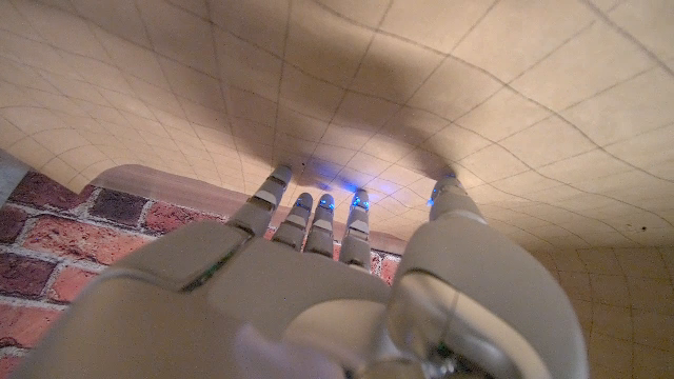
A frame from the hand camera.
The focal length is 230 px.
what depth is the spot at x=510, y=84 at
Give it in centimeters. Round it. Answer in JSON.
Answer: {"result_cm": 7}
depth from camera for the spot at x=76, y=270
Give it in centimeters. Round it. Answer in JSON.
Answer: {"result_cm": 42}
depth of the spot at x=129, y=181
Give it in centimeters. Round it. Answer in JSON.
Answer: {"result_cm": 36}
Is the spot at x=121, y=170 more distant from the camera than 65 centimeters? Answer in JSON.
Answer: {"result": false}
